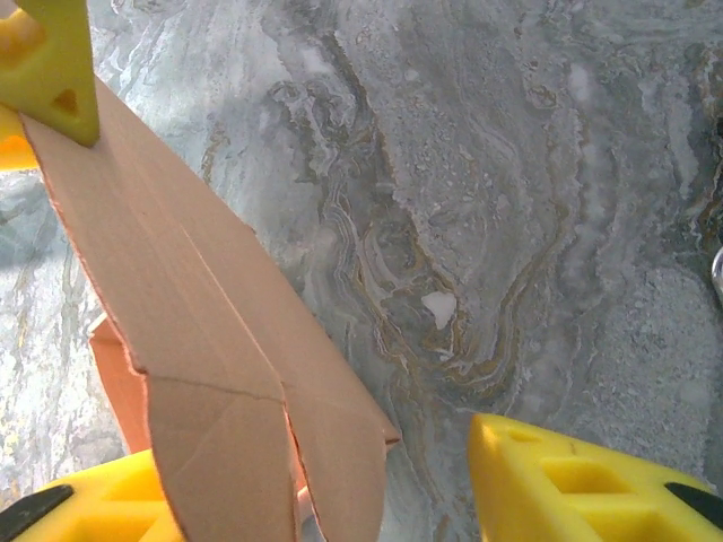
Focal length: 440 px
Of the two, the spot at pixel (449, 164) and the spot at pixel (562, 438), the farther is the spot at pixel (449, 164).
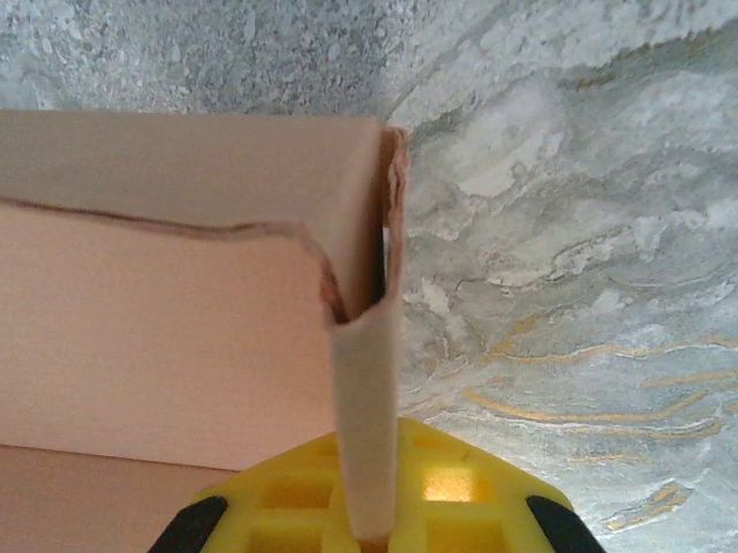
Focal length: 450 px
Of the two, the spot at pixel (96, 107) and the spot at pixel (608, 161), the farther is the spot at pixel (96, 107).
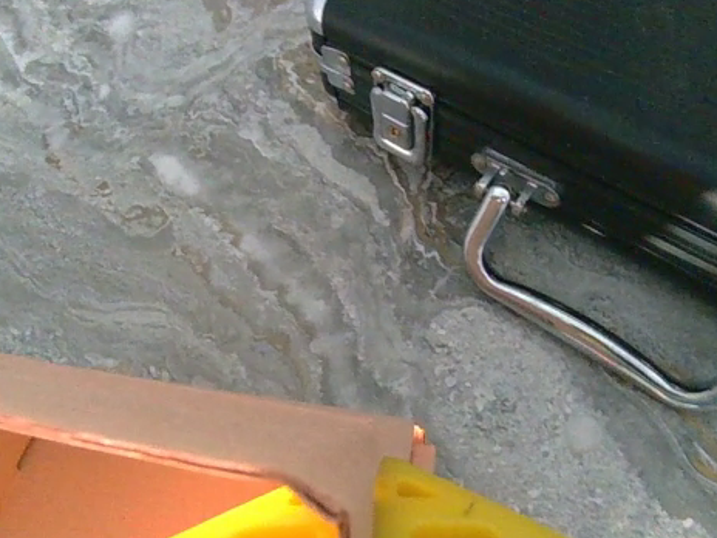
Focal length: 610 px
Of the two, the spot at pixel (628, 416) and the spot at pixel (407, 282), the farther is the spot at pixel (407, 282).
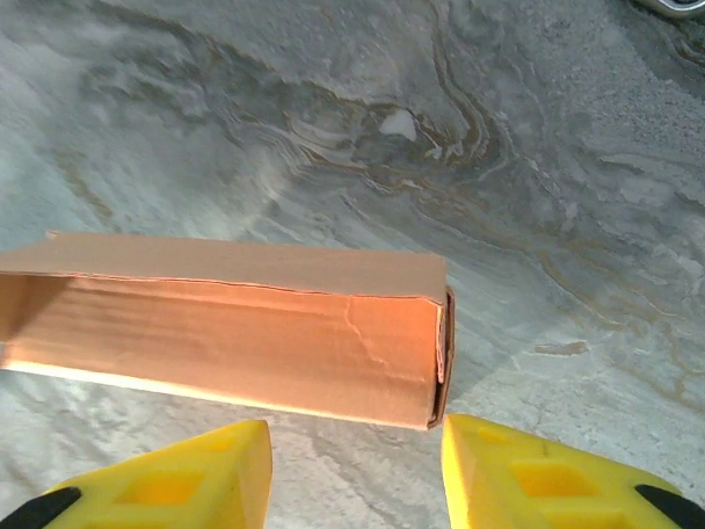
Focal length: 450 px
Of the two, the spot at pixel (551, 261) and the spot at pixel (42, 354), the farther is the spot at pixel (551, 261).
